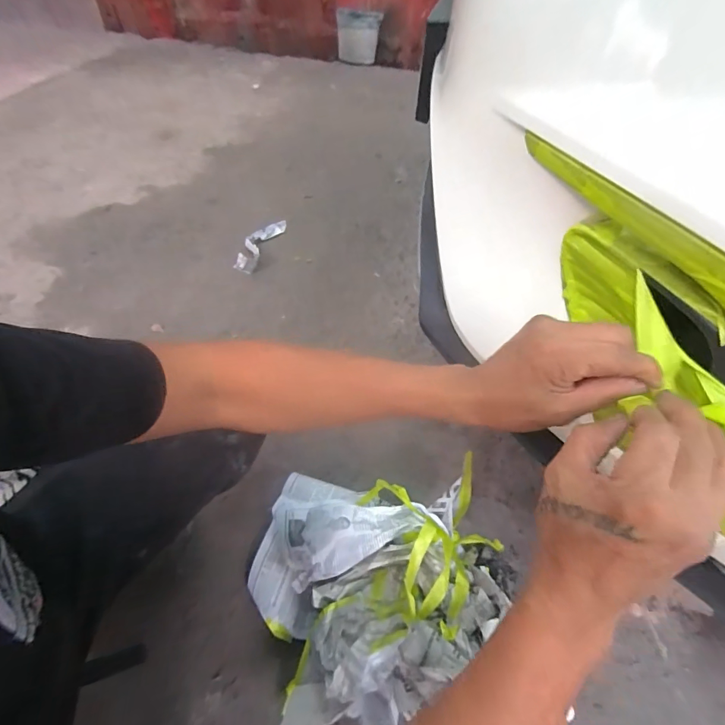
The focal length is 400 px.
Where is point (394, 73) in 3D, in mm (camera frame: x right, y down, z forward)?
(161, -1421, 1958)

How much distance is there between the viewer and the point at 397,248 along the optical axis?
118.2 cm

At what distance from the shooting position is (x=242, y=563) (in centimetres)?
67.2

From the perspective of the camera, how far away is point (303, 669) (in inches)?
21.53

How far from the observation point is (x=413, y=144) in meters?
1.517

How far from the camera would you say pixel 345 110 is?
1765 mm

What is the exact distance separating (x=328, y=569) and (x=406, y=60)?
8.278 ft

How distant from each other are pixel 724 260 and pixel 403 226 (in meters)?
1.052

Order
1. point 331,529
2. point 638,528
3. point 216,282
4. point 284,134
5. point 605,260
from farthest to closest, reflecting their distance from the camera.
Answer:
point 284,134 > point 216,282 > point 331,529 > point 605,260 > point 638,528

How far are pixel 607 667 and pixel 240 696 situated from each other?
54.1 cm

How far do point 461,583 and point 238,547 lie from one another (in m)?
0.378

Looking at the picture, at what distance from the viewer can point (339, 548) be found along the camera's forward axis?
555 millimetres

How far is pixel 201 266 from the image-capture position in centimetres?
113.7

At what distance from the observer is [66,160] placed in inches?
55.89

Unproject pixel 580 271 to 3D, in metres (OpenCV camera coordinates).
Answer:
(0.190, -0.079, 0.345)

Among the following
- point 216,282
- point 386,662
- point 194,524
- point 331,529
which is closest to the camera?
point 386,662

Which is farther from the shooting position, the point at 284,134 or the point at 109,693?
the point at 284,134

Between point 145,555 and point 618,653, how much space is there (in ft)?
2.272

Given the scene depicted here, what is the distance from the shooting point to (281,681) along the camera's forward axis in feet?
1.907

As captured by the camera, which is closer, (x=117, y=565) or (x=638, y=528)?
(x=638, y=528)

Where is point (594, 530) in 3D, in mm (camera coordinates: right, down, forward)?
(131, 95, 226)

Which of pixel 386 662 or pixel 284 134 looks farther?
pixel 284 134

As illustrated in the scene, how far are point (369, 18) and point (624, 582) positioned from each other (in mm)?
2399
